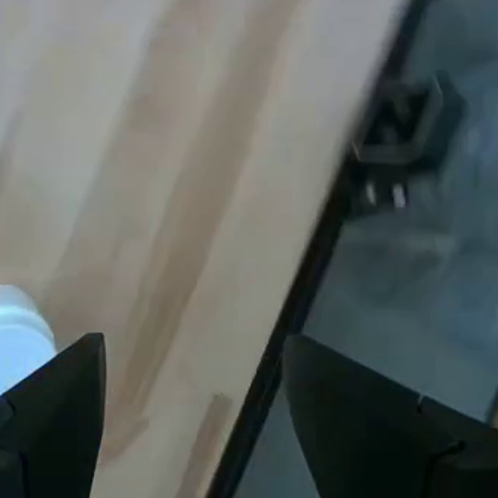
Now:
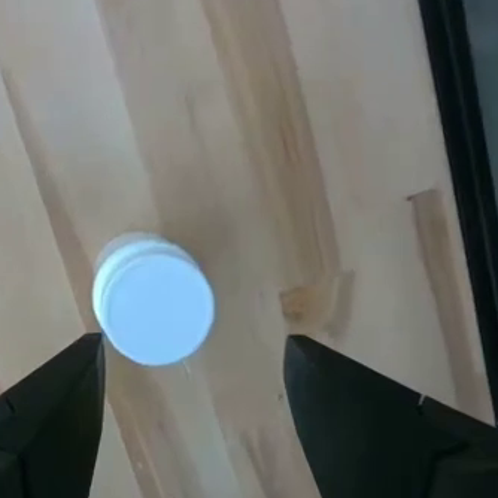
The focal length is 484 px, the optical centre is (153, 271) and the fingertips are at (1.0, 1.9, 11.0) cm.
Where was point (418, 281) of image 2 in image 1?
[182, 457]
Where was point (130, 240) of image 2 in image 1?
[14, 299]
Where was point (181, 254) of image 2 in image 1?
[50, 340]
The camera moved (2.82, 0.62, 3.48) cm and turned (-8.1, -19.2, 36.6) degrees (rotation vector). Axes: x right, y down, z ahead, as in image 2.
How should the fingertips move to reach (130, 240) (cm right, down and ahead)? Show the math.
In image 1: (14, 299)
Lens distortion: small
Corrected for the turn = (14, 299) rotated by (8.1, 19.2, -36.6) degrees = (191, 260)
Parallax in x = 191 - 130 = 61 px
Pixels from centre = 191 - 153 = 38 px
Depth = (focal length * move right - pixels from centre * move ahead) / parallax = (484 * 2.82 - 38 * 3.48) / 61 = (1364.88 - 132.24) / 61 = 1232.64 / 61 = 20.2 cm
Right of the camera = (x - centre x) * depth / focal length = (130 - 153) * 20.2 / 484 = -1.0 cm
Down from the camera = (y - centre y) * depth / focal length = (240 - 271) * 20.2 / 484 = -1.3 cm
Offset = (right, down, depth) - fingertips = (-1.0, -1.3, 20.2) - (1.0, 1.9, 11.0) = (-2.0, -3.2, 9.2) cm
Is that point where the fingertips would close? no
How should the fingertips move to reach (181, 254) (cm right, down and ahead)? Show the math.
In image 1: (50, 340)
Lens distortion: small
Corrected for the turn = (50, 340) rotated by (8.1, 19.2, -36.6) degrees = (243, 272)
Parallax in x = 243 - 181 = 62 px
Pixels from centre = 243 - 153 = 90 px
Depth = (focal length * move right - pixels from centre * move ahead) / parallax = (484 * 2.82 - 90 * 3.48) / 62 = (1364.88 - 313.2) / 62 = 1051.68 / 62 = 17.0 cm
Right of the camera = (x - centre x) * depth / focal length = (181 - 153) * 17.0 / 484 = 1.0 cm
Down from the camera = (y - centre y) * depth / focal length = (254 - 271) * 17.0 / 484 = -0.6 cm
Offset = (right, down, depth) - fingertips = (1.0, -0.6, 17.0) - (1.0, 1.9, 11.0) = (0.0, -2.5, 6.0) cm
Is that point where the fingertips would close? no
